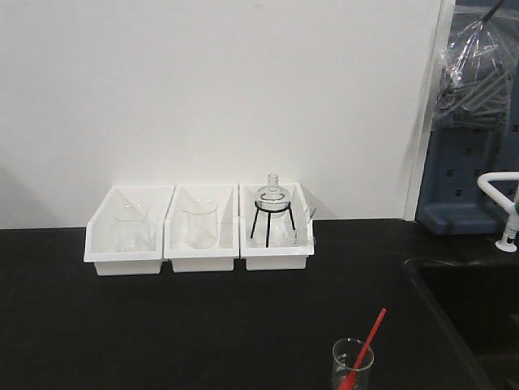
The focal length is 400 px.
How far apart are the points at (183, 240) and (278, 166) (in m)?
0.30
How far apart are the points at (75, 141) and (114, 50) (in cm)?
23.8
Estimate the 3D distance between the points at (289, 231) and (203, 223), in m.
0.22
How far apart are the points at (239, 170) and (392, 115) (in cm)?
39.7
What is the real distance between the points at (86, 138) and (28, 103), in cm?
13.9
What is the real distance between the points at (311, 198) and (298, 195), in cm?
5.5
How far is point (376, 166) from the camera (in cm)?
101.3
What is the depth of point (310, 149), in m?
0.98
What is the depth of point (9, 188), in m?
0.98
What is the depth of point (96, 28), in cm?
85.3
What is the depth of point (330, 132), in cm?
96.8
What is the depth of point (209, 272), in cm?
85.9
